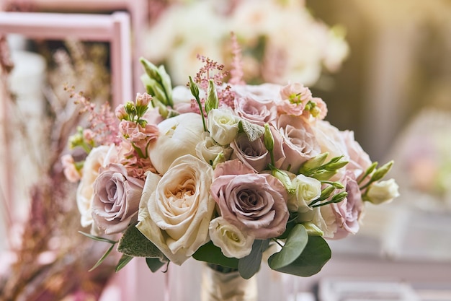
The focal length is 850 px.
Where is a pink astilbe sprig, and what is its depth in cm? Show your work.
Position in the image: (98, 119)
Opposite edges: (71, 86), (117, 144)
Apparent size = sqrt((117 - 71)^2 + (144 - 86)^2) = 74 px
Real size: about 6.4 cm
Distance from the camera = focal length * real size / apparent size = 850 * 6.4 / 74 = 73.5 cm
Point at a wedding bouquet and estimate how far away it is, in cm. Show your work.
Position in the image: (222, 173)
Opposite edges: (63, 162), (395, 188)
Apparent size = sqrt((395 - 63)^2 + (188 - 162)^2) = 333 px
Real size: about 26.6 cm
Distance from the camera = focal length * real size / apparent size = 850 * 26.6 / 333 = 67.9 cm
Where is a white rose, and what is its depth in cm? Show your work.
Position in the image: (178, 208)
Opposite edges: (168, 257), (189, 154)
Apparent size = sqrt((189 - 168)^2 + (257 - 154)^2) = 105 px
Real size: about 8.1 cm
Distance from the camera = focal length * real size / apparent size = 850 * 8.1 / 105 = 65.6 cm
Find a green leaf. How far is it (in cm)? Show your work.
Position in the image: (309, 258)
Opposite edges: (282, 272), (328, 245)
Apparent size = sqrt((328 - 282)^2 + (272 - 245)^2) = 53 px
Real size: about 4.2 cm
Distance from the camera = focal length * real size / apparent size = 850 * 4.2 / 53 = 67.4 cm
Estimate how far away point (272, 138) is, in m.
0.666
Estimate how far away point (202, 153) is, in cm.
67.2
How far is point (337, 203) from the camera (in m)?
0.692
